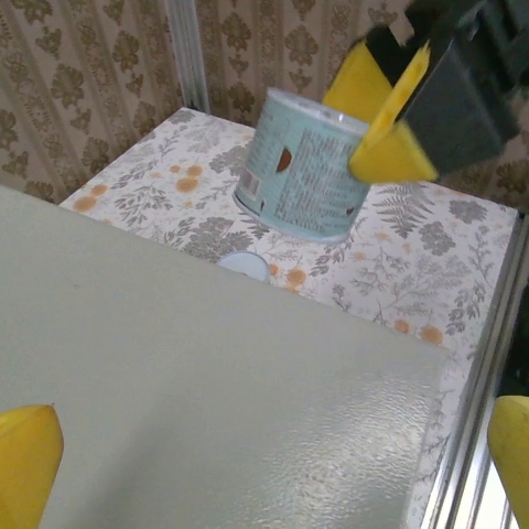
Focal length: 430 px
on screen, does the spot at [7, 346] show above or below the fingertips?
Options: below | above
above
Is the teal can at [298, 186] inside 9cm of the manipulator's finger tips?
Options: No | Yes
No
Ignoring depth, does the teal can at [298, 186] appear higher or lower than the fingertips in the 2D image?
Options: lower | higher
higher
